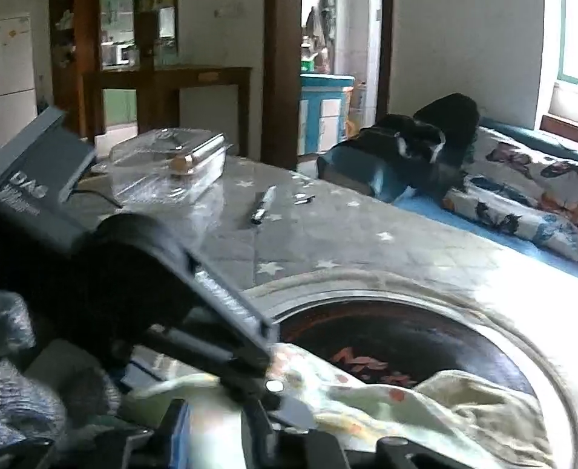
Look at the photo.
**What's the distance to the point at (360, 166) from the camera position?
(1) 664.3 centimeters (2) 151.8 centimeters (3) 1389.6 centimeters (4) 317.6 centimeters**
(2) 151.8 centimeters

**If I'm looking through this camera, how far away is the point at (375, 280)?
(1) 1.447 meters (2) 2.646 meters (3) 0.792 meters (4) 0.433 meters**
(4) 0.433 meters

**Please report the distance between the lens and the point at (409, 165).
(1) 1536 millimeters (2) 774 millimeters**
(1) 1536 millimeters

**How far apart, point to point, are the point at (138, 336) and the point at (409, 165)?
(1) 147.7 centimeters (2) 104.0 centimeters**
(1) 147.7 centimeters

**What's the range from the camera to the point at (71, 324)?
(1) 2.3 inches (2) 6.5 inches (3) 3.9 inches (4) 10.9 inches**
(2) 6.5 inches

